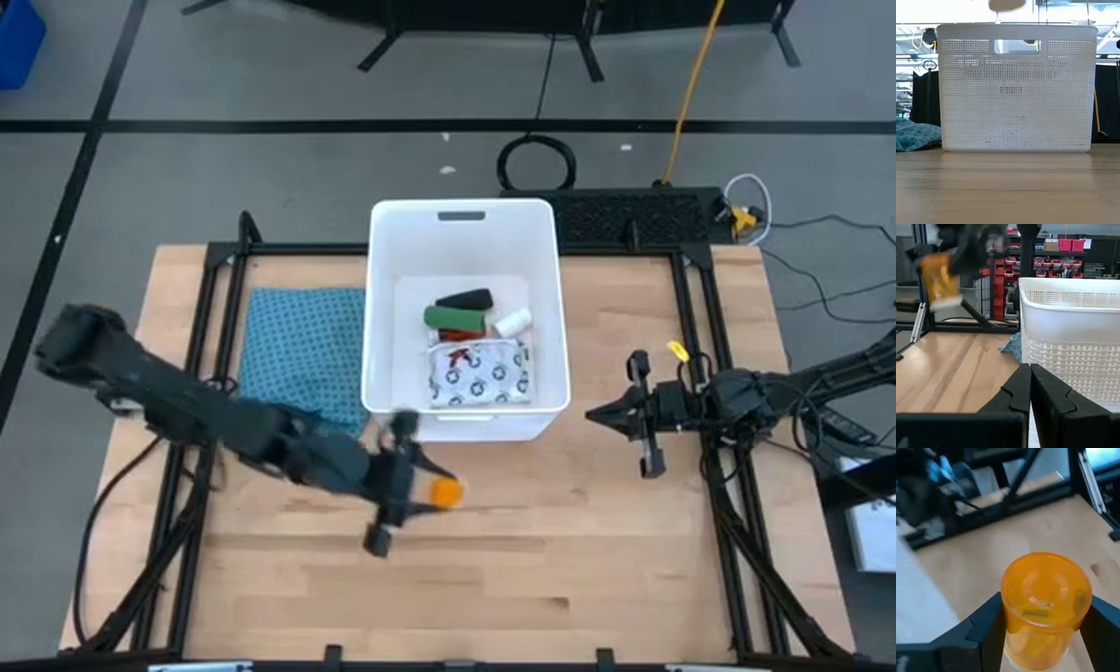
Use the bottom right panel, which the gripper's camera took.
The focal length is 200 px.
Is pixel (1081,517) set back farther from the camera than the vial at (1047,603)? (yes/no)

Yes

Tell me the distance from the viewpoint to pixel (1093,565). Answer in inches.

About 14.4 in.

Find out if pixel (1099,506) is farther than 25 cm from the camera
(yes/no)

Yes

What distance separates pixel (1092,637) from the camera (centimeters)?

About 8.2 cm from the camera.

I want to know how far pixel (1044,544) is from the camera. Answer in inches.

Somewhere near 17.3 in.

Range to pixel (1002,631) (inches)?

About 3.5 in from the camera.

